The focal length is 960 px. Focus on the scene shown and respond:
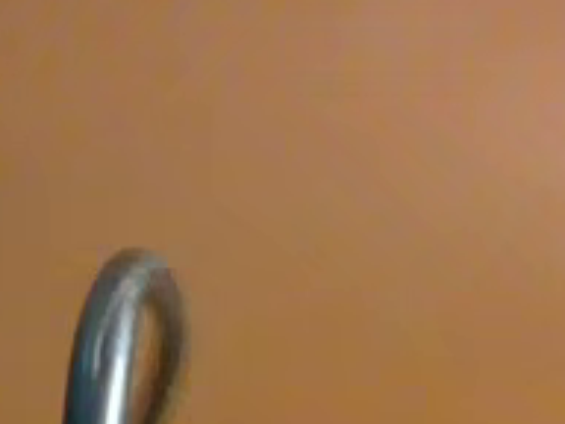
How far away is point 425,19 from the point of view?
0.430 metres

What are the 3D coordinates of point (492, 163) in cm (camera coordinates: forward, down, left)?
(43.8, -2.0, -8.7)

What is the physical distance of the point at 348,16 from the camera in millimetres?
429

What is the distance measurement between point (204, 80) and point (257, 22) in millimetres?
34

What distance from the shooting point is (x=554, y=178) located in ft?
1.442

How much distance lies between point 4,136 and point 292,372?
17.3 cm

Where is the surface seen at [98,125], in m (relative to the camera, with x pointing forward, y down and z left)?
(0.434, -0.040, 0.085)

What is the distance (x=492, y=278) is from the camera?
44.4cm

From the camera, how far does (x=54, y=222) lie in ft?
1.443

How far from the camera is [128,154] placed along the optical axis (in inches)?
17.17

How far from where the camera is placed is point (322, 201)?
1.442 feet

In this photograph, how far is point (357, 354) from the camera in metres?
0.448

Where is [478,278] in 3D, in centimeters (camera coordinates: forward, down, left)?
(44.4, 3.0, -8.3)

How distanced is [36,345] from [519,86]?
0.245m

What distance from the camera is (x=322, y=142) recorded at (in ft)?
1.431
